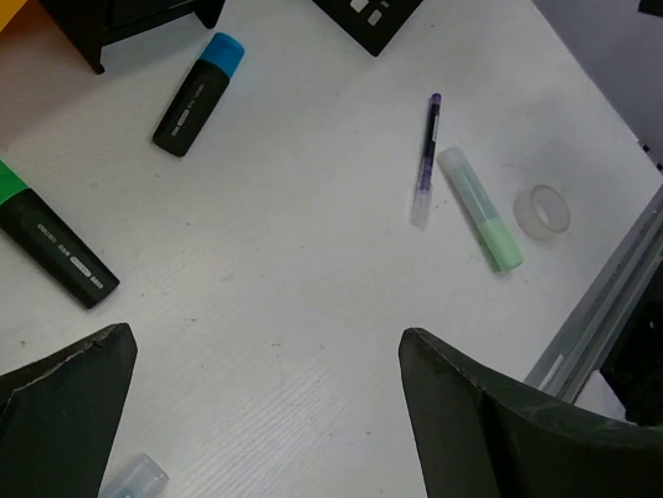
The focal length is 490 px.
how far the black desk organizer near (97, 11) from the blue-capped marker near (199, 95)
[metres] 0.078 m
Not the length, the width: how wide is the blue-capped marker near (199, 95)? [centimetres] 2.5 cm
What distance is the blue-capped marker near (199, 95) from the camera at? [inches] 13.2 in
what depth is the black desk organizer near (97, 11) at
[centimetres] 28.8 cm
